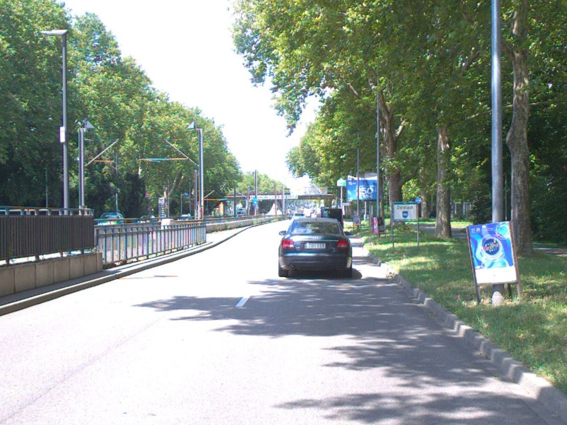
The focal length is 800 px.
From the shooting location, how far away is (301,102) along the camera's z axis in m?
52.7

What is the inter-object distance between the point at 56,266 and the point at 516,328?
9.73m

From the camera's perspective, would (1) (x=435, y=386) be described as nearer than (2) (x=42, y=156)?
Yes

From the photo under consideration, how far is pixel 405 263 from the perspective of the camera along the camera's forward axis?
810 inches

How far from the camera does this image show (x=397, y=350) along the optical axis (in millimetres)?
8697

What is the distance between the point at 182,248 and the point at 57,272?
14.6m

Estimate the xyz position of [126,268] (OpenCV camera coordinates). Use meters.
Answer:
(-3.76, 1.28, 19.46)

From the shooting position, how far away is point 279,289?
15.8m

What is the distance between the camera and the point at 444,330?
33.8ft

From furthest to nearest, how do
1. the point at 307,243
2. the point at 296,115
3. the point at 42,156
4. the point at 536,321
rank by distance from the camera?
the point at 42,156, the point at 296,115, the point at 307,243, the point at 536,321

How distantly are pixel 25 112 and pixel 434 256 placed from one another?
60.7 m

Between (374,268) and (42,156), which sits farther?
(42,156)

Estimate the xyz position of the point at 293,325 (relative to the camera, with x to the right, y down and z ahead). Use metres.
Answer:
(0.14, 1.45, 10.71)

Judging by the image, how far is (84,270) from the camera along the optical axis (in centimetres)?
1757

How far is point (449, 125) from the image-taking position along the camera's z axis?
3108cm

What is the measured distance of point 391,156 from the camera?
57997mm

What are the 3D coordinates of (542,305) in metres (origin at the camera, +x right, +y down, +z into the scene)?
(3.32, 1.14, 10.08)

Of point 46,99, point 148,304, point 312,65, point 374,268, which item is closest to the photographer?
point 148,304

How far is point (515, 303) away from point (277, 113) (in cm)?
4330

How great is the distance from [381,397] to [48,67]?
63673 mm

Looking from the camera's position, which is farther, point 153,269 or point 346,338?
point 153,269

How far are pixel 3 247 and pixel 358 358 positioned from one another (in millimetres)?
7633

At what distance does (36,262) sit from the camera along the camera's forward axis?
48.1 feet
